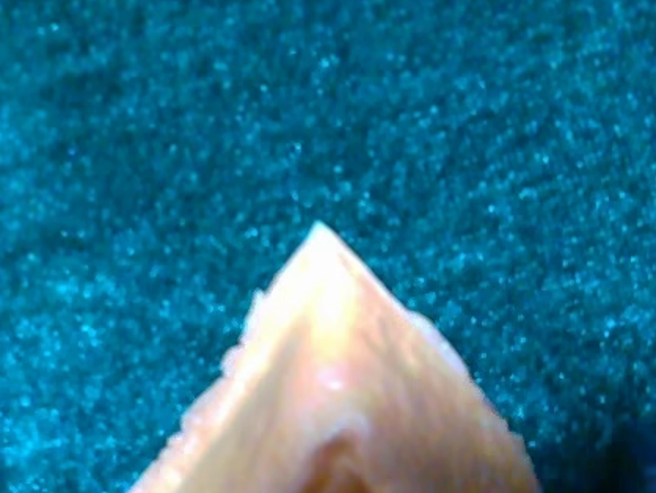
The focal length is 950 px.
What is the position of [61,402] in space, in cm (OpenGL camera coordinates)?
(-3.5, -2.0, -12.3)

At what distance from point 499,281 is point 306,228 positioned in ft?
0.080

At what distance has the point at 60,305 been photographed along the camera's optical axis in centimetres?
12.1

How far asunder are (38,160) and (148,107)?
16 millimetres

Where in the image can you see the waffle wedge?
(339, 473)

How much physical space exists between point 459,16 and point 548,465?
5.6 cm

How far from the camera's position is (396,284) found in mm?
118

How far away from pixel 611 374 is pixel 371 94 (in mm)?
45

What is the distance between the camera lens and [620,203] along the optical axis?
116mm

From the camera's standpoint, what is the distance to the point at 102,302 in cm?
12.0

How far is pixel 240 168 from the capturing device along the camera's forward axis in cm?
11.6

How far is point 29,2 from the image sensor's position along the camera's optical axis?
0.373 ft

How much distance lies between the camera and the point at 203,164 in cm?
11.6

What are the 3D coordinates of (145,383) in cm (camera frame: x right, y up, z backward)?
(-2.4, -1.8, -12.2)

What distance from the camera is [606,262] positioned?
117 millimetres
